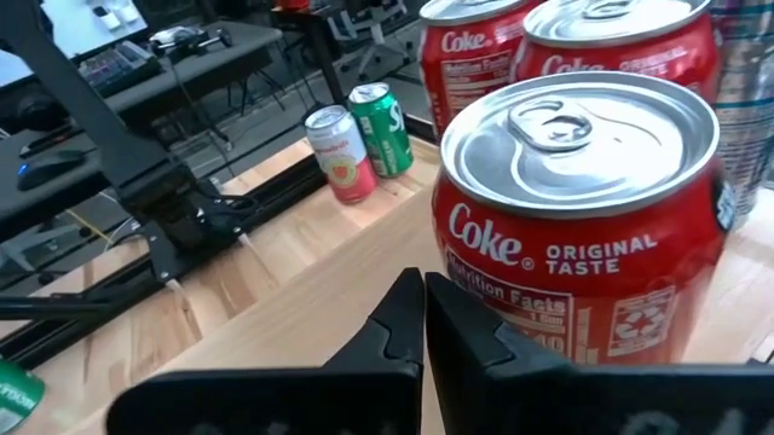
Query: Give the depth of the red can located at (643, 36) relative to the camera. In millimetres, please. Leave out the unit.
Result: 112
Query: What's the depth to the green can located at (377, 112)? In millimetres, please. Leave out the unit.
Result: 509
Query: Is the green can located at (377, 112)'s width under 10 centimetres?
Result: yes
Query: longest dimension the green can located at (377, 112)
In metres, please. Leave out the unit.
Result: 0.13
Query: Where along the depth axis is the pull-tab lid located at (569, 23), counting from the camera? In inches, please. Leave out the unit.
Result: 5
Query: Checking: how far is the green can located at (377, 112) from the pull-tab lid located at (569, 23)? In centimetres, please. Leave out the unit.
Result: 40
